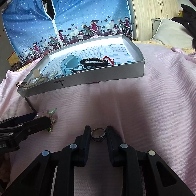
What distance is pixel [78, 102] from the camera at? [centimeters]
Maybe 15.2 centimeters.
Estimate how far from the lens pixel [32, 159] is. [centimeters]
I'd say 9.1 centimeters.
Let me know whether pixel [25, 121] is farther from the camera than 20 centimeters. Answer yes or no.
no
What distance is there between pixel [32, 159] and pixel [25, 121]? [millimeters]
78 millimeters or so.
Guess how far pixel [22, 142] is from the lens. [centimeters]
Depth: 11.4 centimeters.
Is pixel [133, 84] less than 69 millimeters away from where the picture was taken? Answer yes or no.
no
